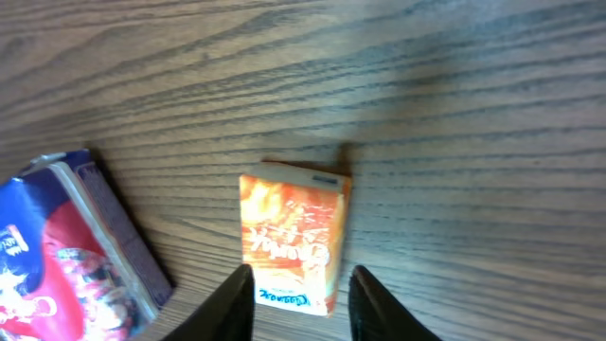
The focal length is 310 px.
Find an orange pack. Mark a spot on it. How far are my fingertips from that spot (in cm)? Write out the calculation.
Where the fingertips would meet: pixel (299, 282), depth ≈ 9.5 cm
Orange pack: pixel (294, 197), depth ≈ 12.7 cm
Forward = object depth - fingertip depth = 12.7 - 9.5 = 3.2 cm
Right of the fingertips ≈ -0.2 cm
Down from the fingertips ≈ -2.3 cm
Total distance = √(forward² + right² + down²) = √(3.2² + (-0.2)² + (-2.3)²) = 3.9 cm
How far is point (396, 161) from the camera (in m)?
0.149
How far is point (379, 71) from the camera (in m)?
0.138
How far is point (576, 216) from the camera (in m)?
0.132
